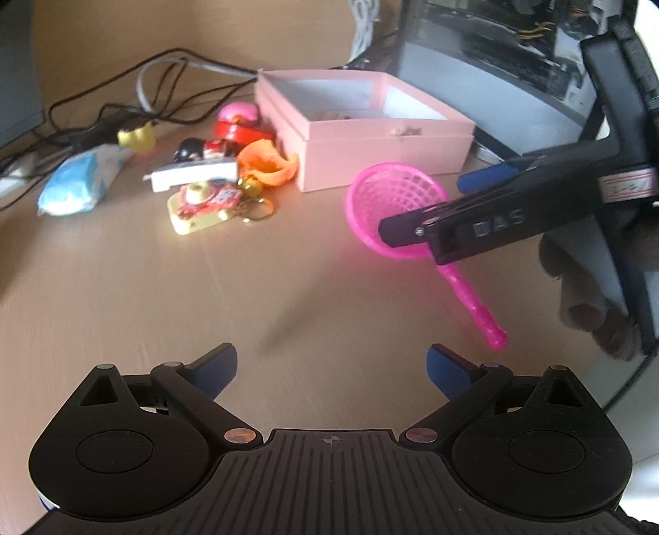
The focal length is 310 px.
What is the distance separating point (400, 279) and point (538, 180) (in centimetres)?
12.5

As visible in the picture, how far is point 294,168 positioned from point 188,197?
0.304 ft

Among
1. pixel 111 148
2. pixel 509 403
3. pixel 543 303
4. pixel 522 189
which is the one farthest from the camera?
pixel 111 148

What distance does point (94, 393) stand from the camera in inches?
2.65

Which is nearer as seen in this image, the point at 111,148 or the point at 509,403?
the point at 509,403

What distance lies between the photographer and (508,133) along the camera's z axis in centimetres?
32.0

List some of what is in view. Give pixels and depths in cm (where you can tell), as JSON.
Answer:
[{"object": "net", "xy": [395, 205]}, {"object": "keyring", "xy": [205, 201]}, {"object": "white box", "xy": [193, 175], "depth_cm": 22.7}, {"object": "pink box", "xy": [387, 152], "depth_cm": 27.0}, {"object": "yellow duck", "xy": [137, 137], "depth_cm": 27.0}, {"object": "blue tissue pack", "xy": [82, 181], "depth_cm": 19.3}]

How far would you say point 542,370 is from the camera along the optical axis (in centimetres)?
17.0

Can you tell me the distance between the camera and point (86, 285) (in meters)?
0.176

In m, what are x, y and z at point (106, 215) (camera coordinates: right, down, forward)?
(-0.207, -0.053, 0.226)

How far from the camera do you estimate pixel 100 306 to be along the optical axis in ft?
0.552

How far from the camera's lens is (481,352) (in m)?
0.177

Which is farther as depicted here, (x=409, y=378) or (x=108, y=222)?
(x=108, y=222)

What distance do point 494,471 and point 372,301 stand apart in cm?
15.4

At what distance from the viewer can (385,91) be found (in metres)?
0.402

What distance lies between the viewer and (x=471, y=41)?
298mm

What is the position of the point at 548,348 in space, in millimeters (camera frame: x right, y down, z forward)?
(164, 57, 182)

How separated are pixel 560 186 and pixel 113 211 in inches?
12.77
